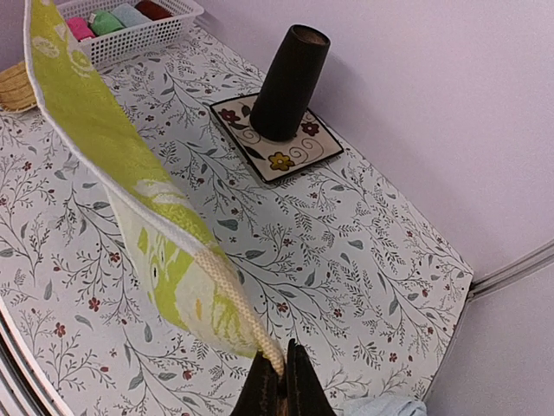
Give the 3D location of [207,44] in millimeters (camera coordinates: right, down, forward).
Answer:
(-190, -431, 693)

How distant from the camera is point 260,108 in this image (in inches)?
20.47

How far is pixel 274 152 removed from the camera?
0.55 m

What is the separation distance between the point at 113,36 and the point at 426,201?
746 millimetres

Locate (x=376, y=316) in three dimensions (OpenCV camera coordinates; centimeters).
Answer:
(16.2, 18.2, 44.6)

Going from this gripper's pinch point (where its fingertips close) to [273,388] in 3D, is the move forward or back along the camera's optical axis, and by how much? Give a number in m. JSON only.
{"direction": "back", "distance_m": 0.023}

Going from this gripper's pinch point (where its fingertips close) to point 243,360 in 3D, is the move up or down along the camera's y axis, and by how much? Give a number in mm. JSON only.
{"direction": "down", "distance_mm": 153}

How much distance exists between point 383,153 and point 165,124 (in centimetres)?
44.7

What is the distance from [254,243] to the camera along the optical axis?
0.45m

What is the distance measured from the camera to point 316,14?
51.3 cm

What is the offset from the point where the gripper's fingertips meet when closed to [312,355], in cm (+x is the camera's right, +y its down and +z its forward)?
(4.8, 16.2, 29.1)

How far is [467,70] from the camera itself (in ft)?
1.28

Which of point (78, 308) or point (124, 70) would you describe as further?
point (124, 70)

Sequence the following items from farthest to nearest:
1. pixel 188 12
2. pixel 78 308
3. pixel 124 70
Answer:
pixel 188 12 > pixel 124 70 > pixel 78 308

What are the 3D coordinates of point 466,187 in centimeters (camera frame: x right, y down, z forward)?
(37.1, -3.6, 50.3)

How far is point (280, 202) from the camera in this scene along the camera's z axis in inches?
19.82

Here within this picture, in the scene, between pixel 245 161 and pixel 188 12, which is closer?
pixel 245 161

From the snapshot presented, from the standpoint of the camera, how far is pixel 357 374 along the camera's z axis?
1.264 feet

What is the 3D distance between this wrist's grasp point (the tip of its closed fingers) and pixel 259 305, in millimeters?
321

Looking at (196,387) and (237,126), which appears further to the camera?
(237,126)

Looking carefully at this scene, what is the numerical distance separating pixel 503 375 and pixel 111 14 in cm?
112.1

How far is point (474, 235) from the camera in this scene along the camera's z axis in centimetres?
53.7

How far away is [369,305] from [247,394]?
0.44 m

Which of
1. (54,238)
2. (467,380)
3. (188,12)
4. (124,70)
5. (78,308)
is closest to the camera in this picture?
(78,308)

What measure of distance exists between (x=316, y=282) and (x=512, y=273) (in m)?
0.44

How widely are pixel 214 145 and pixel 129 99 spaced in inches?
8.34

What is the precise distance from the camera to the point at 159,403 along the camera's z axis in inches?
11.43
